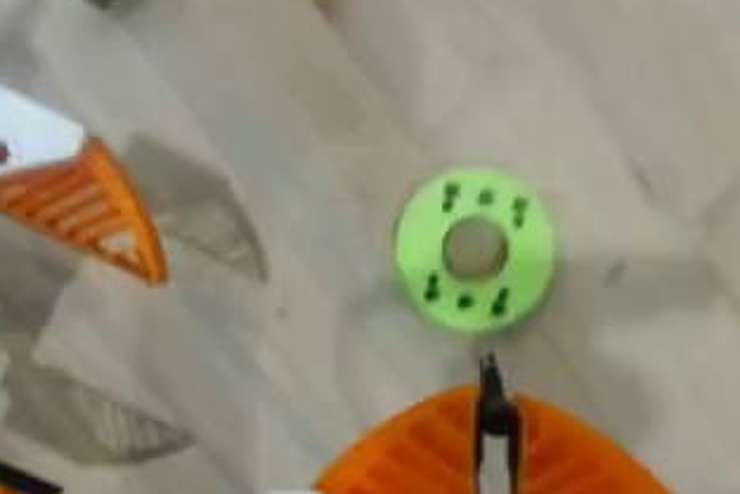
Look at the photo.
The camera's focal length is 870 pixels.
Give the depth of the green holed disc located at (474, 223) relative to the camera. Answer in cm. about 49.2 cm
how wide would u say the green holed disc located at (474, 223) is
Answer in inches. about 3.5 in
